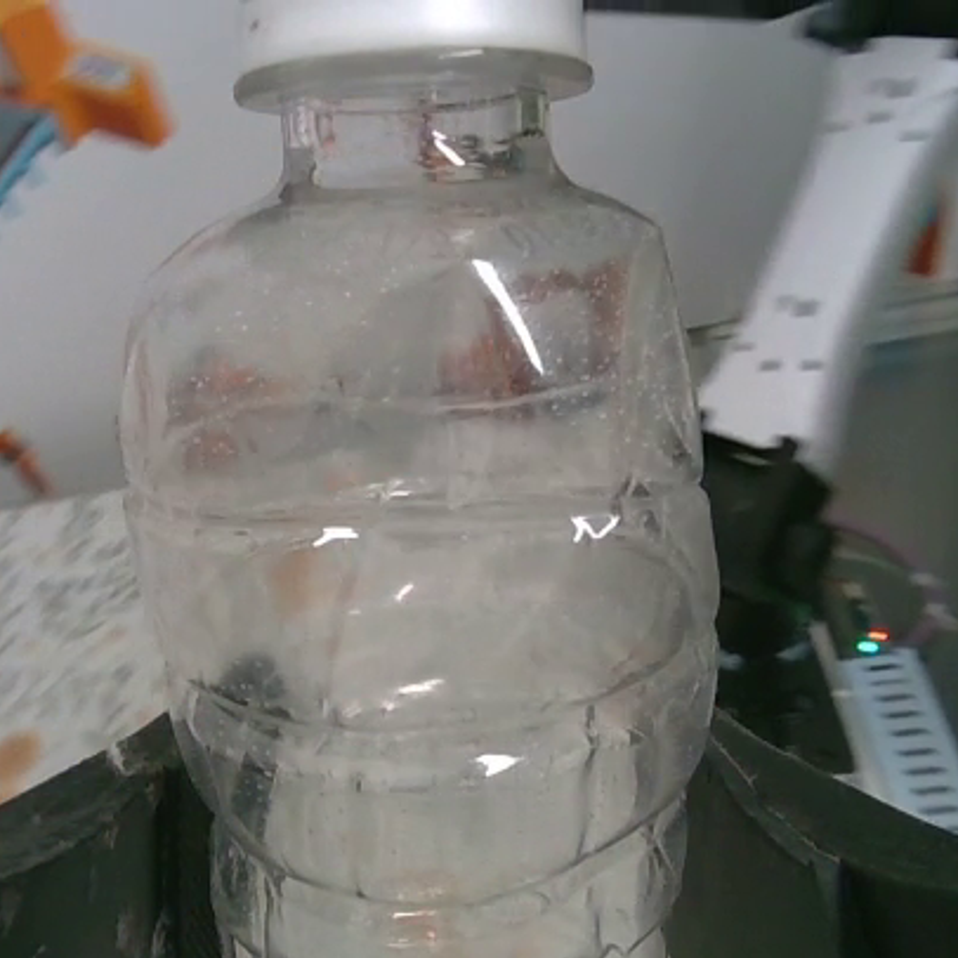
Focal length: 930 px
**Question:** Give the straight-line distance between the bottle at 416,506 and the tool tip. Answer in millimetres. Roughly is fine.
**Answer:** approximately 77 millimeters

